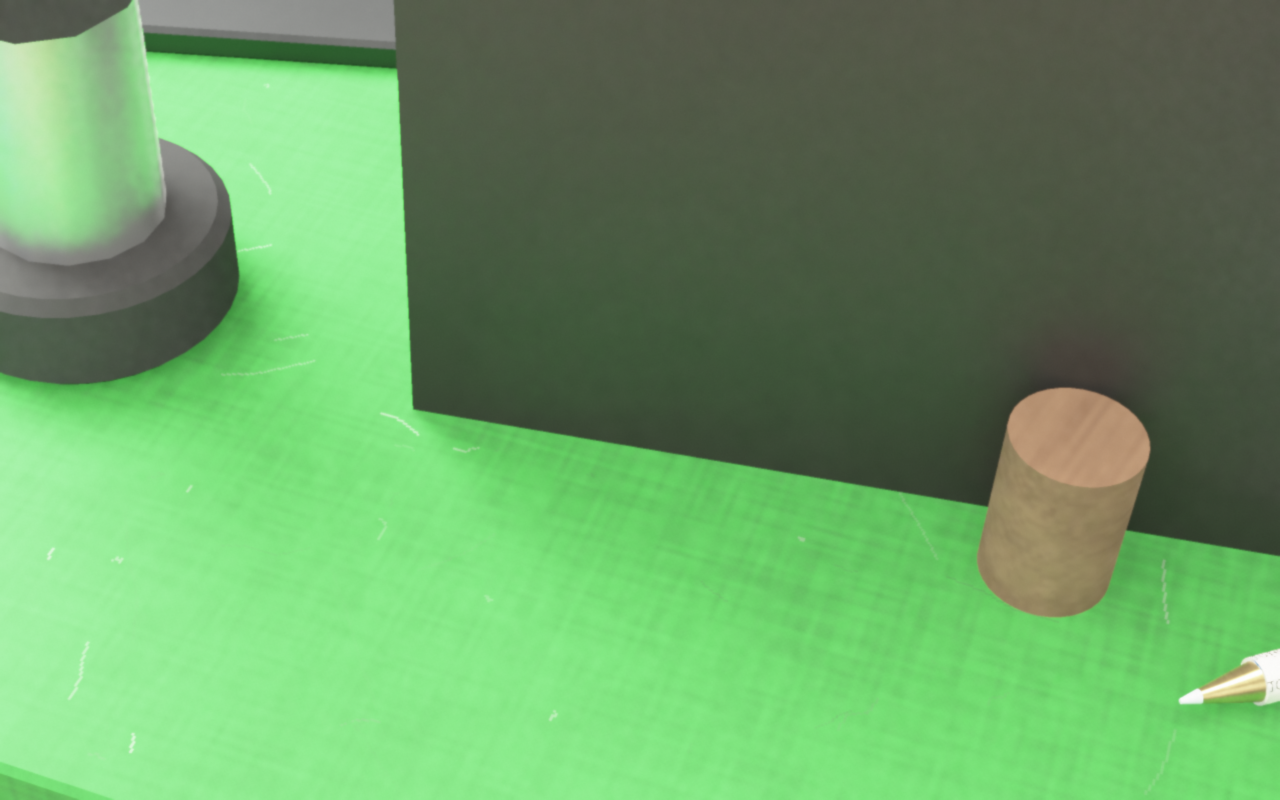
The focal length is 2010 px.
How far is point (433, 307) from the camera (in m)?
0.595
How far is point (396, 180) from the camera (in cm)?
70.9
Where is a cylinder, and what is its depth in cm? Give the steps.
Position in the image: (1061, 501)
Edges: (1034, 614), (1090, 391)
Size in pixels = √((1090 − 1034)² + (614 − 391)²) = 230 px
True size ≈ 6.5 cm
Depth = focal length × true size ÷ size in pixels = 2010 × 6.5 ÷ 230 = 56.8 cm
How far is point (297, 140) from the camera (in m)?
0.723
